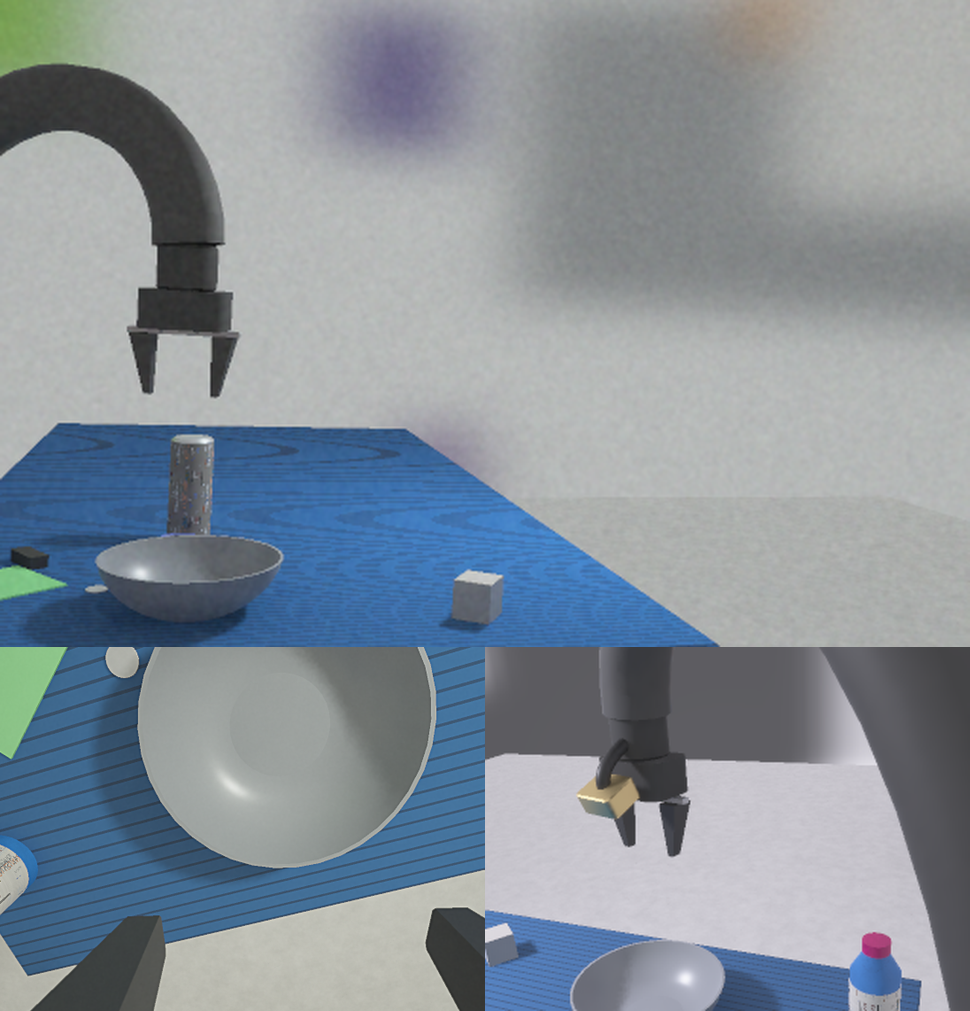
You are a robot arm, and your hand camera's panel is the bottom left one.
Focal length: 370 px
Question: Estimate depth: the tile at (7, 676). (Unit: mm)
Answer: The tile at (7, 676) sits about 264 mm away.

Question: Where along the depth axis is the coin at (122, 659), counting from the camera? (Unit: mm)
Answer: The depth is 259 mm.

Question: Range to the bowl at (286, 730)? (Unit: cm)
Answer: 27.4 cm.

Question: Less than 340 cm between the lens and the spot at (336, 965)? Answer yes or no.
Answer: yes

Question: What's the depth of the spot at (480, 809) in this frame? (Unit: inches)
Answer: Roughly 11.8 in from the viewpoint.

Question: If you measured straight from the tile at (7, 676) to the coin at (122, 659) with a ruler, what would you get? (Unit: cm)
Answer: 8.3 cm or so.

